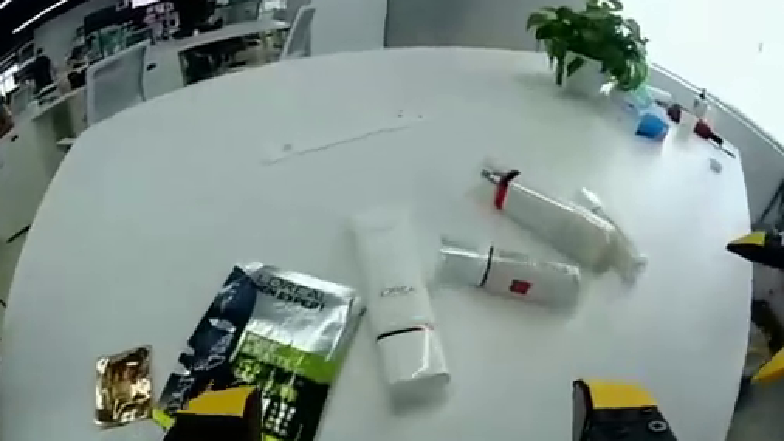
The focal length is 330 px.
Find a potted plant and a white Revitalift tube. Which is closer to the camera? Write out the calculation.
Potted plant: at (592, 44), depth ≈ 65.5 cm
White Revitalift tube: at (403, 322), depth ≈ 20.3 cm
Comparison: 20.3 < 65.5
Answer: white Revitalift tube
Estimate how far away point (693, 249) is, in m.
0.340
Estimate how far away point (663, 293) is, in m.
0.277
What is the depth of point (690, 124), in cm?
80.1
